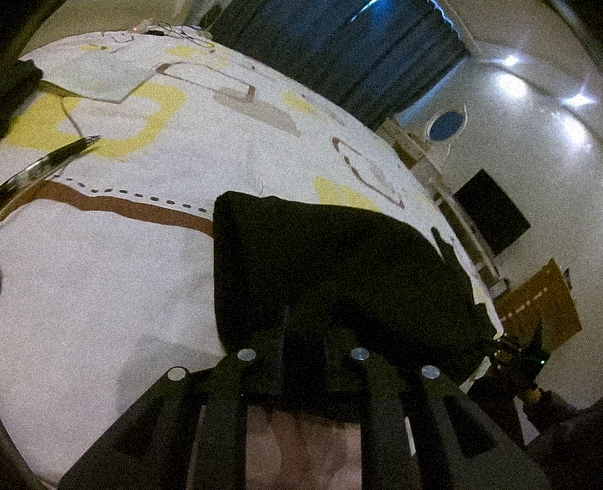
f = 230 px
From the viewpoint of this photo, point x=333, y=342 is 8.6cm away.
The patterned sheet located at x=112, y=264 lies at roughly 9.5cm from the camera.
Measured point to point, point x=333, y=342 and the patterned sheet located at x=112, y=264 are 12.1cm apart.
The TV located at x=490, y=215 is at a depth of 167.1cm.
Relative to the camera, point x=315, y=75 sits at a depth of 232.2cm.
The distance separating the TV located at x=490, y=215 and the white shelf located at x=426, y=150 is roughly 128.8cm.
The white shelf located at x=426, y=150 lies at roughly 249.7cm from the camera.
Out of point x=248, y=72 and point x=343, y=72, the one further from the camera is point x=343, y=72.
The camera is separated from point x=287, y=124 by 43.1cm.
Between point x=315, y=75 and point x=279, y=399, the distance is 323.5cm.
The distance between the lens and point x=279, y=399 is 6.0cm.
